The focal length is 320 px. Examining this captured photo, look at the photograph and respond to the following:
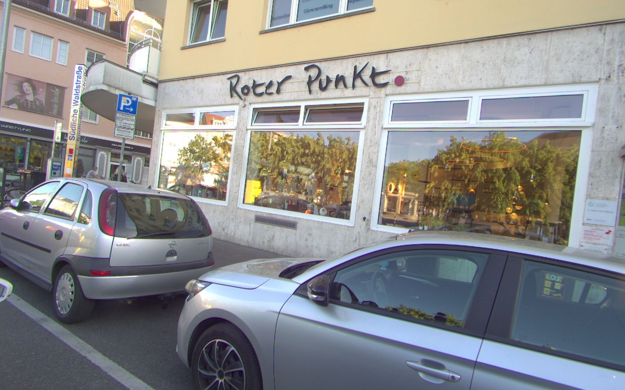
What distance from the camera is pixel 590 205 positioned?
187 inches

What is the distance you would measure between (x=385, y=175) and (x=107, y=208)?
487 cm

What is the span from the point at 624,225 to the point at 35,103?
97.0 feet

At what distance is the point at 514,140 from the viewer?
6.07 m

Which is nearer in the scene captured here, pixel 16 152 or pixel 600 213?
pixel 600 213

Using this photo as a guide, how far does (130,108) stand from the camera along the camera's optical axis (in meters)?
7.55

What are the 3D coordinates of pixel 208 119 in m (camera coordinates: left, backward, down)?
(3.82, -11.61, -2.93)

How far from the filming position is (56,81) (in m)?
22.1

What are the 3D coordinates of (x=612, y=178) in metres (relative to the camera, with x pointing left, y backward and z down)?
(-4.28, -4.61, -0.35)

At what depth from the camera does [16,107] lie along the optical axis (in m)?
21.0

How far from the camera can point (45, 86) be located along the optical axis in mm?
21772

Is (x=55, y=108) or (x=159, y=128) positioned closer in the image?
(x=159, y=128)

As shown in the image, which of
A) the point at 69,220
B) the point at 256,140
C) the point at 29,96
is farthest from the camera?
the point at 29,96

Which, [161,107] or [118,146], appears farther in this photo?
[118,146]

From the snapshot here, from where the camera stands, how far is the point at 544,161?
11.2m

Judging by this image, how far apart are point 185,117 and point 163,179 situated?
7.32ft

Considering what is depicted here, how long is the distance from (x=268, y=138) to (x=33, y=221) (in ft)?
37.4

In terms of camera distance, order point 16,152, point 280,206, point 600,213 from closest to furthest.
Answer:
point 600,213 < point 280,206 < point 16,152

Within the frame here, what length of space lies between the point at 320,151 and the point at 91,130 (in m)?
17.8

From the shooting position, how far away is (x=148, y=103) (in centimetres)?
1010

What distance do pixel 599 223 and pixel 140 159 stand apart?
27810mm

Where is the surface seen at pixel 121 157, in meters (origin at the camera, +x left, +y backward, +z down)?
(14.92, -24.97, -3.46)

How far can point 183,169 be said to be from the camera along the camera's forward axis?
1093cm
